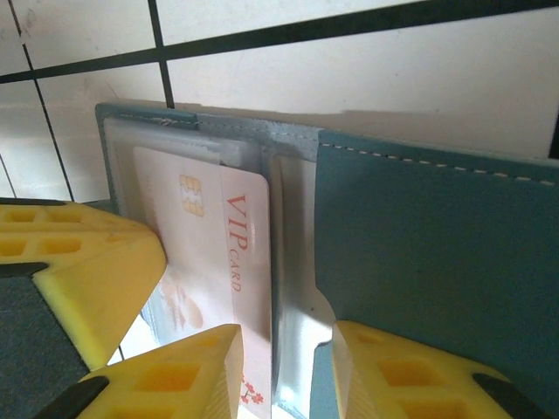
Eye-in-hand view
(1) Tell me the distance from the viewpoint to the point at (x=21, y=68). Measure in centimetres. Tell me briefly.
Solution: The depth of the point at (x=21, y=68) is 16.7 centimetres.
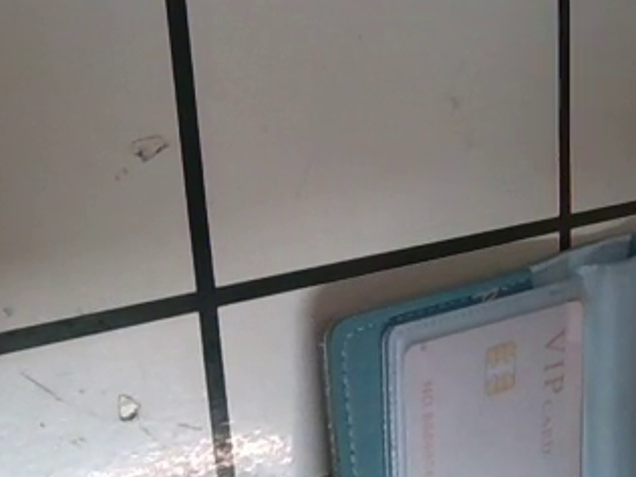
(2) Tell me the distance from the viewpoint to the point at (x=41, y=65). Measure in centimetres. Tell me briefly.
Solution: The depth of the point at (x=41, y=65) is 13.2 centimetres.
